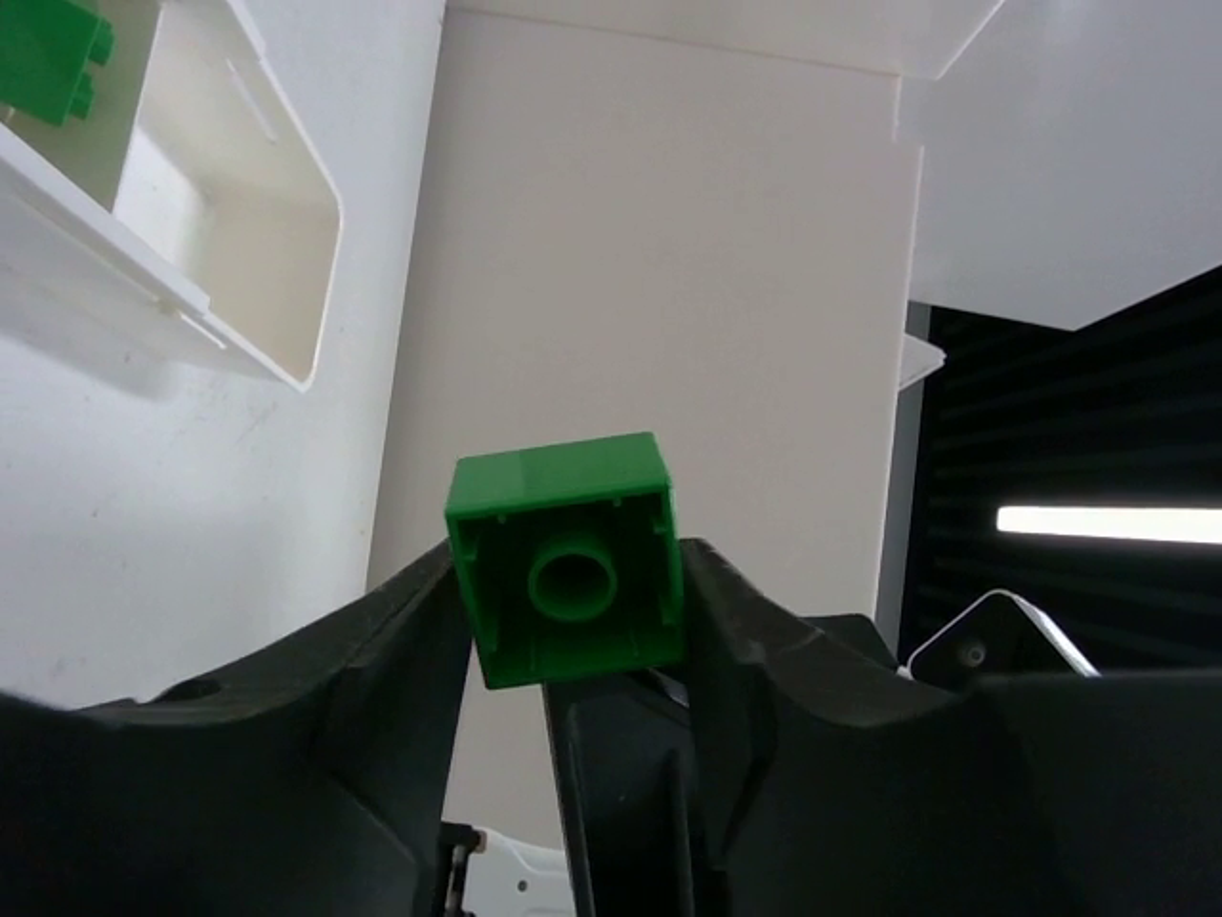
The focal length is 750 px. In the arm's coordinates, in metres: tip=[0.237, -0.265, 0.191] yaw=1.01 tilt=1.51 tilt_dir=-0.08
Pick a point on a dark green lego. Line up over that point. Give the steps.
Dark green lego: pixel (562, 530)
Spot straight below the gripper: left of the image
Error right in the image ≈ 0.018 m
Error up in the image ≈ 0.027 m
Image right, in the arm's axes = (cos(yaw), sin(yaw)) = (cos(1.01), sin(1.01)) = (0.532, 0.847)
Image up, in the arm's axes = (-sin(yaw), cos(yaw)) = (-0.847, 0.532)
Move = error right * image right + error up * image up = 0.018 * (0.532, 0.847) + 0.027 * (-0.847, 0.532) = (-0.013, 0.030) m
Goal = tip + move = (0.237, -0.265) + (-0.013, 0.030) = (0.224, -0.235) m
Distance to move = sqrt((-0.013)^2 + 0.030^2) = 0.033 m
Lined up already (within 0.02 m)? 0.033 >= 0.02, so no
